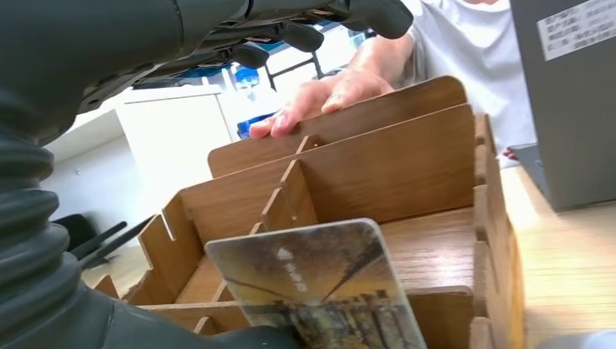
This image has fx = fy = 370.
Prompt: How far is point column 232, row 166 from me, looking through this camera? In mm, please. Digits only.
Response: 266

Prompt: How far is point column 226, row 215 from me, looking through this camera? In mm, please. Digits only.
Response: 254

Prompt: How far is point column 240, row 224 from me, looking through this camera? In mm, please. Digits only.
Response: 252

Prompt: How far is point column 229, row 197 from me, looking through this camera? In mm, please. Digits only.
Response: 248

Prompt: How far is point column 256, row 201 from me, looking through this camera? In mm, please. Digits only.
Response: 242

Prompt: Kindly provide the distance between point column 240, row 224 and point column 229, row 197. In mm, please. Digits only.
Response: 20

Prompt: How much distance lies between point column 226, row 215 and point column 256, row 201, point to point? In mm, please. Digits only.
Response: 27

